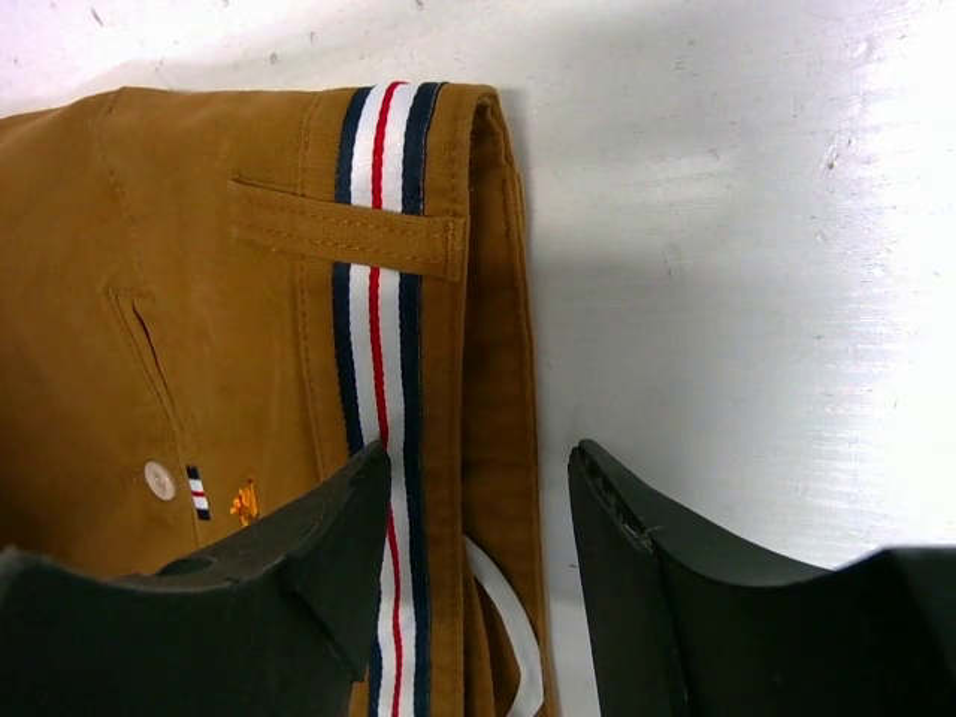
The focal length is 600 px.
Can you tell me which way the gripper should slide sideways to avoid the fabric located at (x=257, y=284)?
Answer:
right
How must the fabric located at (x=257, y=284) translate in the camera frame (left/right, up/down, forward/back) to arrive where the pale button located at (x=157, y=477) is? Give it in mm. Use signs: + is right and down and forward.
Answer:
[-58, 57, 64]
